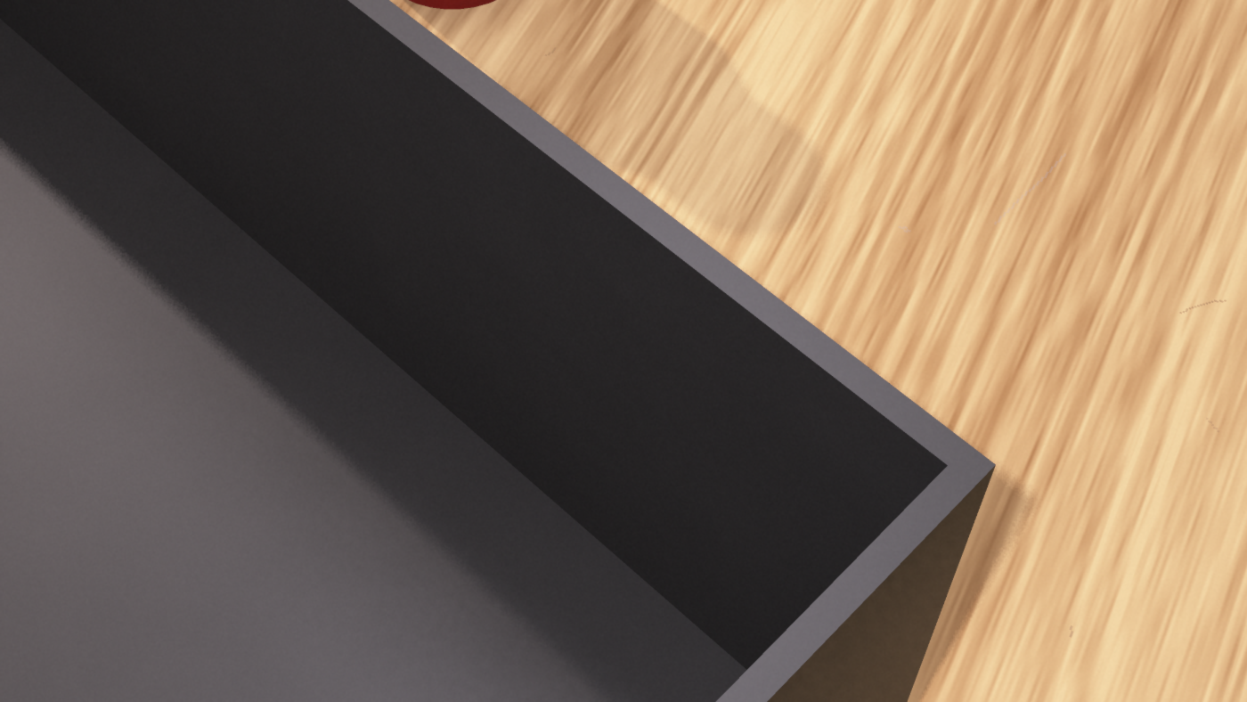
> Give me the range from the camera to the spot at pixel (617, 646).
35.7 centimeters
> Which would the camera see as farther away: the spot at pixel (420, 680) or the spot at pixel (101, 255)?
The spot at pixel (101, 255)
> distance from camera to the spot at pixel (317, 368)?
39.1 centimeters
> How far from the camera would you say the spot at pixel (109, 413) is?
38.5 centimeters
